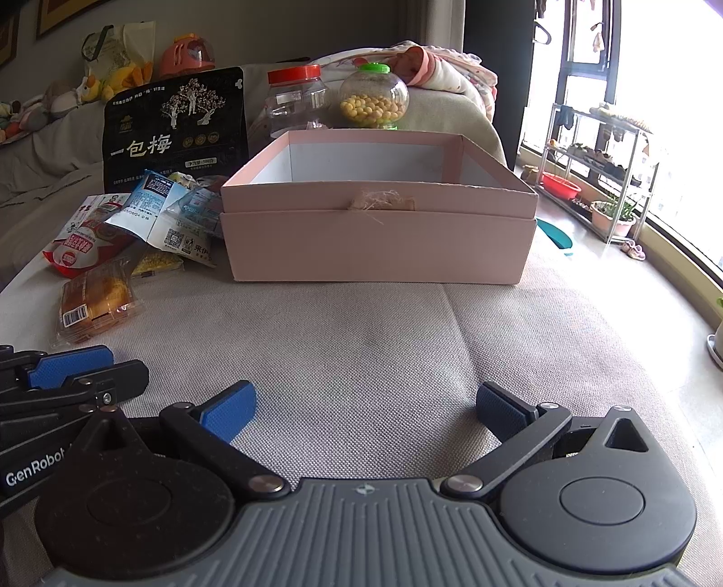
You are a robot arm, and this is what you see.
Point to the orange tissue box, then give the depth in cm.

This photo doesn't show any orange tissue box.

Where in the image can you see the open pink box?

[377, 234]

